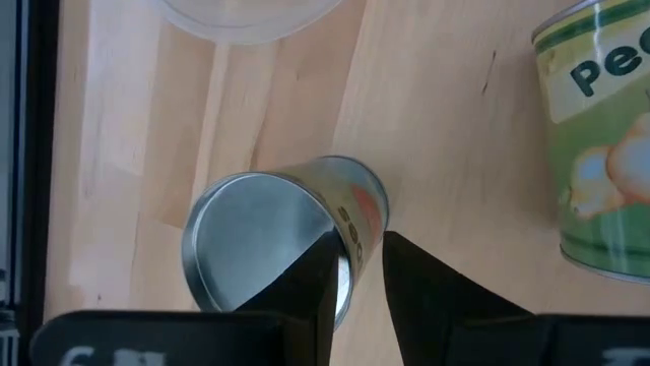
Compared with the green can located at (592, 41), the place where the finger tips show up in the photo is lower.
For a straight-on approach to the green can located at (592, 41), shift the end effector 0.081 m right and 0.064 m up.
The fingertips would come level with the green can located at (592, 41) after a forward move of 0.026 m.
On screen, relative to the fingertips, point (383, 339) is lower.
